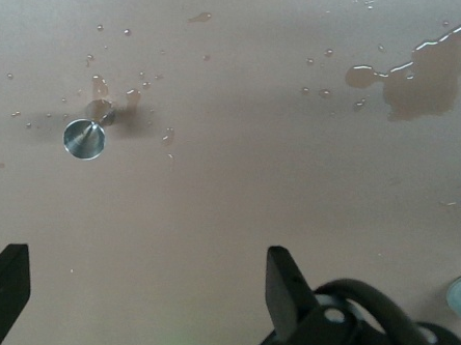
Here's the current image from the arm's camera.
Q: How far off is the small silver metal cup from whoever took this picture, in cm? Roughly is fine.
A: around 46 cm
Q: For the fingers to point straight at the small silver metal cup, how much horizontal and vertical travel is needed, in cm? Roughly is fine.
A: left 9 cm, then up 1 cm
